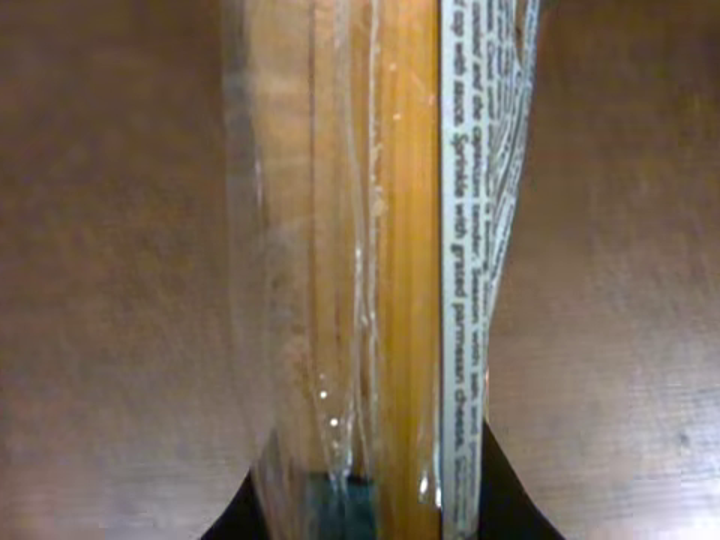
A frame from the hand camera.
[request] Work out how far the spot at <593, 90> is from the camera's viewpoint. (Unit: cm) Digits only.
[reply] 10.8
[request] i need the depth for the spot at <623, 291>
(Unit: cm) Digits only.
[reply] 10.9
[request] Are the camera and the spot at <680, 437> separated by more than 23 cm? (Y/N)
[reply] N
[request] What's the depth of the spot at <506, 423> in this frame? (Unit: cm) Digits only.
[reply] 11.3
